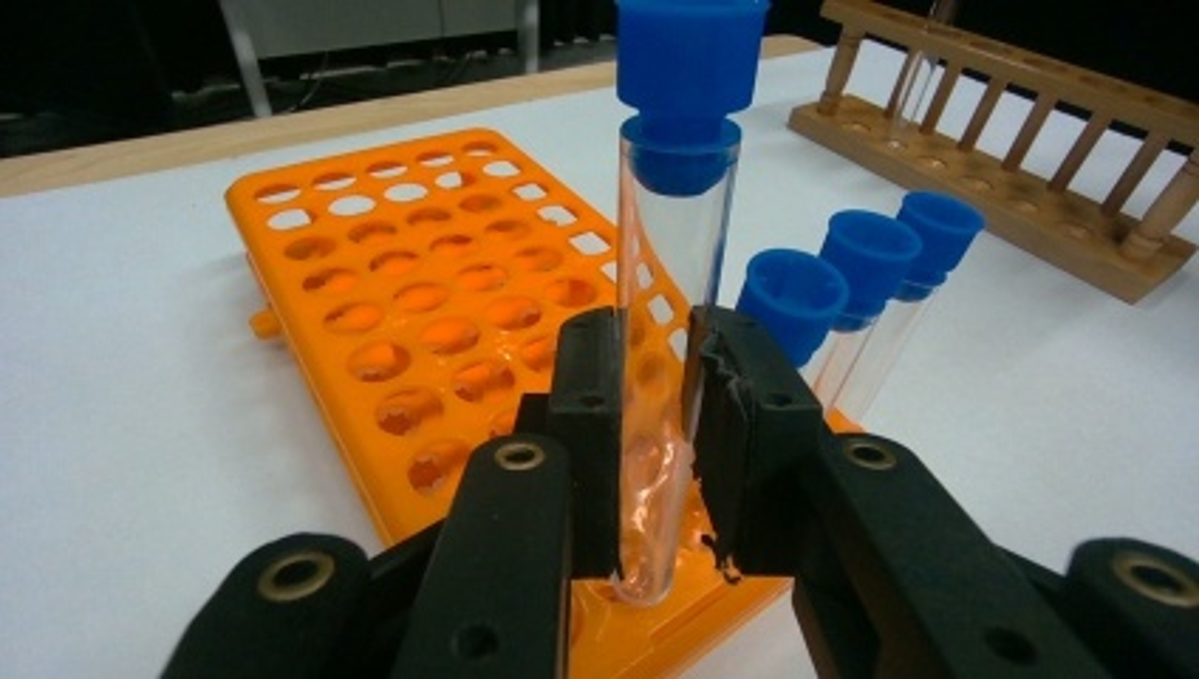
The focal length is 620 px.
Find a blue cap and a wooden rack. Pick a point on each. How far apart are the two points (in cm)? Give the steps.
Blue cap: at (793, 298), depth ≈ 9.4 cm
Wooden rack: at (1118, 250), depth ≈ 32.5 cm
Offset across the image ≈ 25.2 cm
Depth offset = 32.5 − 9.4 = 23.1 cm
Straight-line distance = √(offset across the image² + depth offset²) = √(25.2² + 23.1²) = 34.2 cm
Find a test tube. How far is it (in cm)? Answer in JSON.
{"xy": [943, 219], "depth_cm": 12.2}
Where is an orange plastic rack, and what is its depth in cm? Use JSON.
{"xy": [431, 253], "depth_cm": 22.3}
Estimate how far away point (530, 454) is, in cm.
7.2
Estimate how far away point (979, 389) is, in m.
0.261
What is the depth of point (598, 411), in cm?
7.6
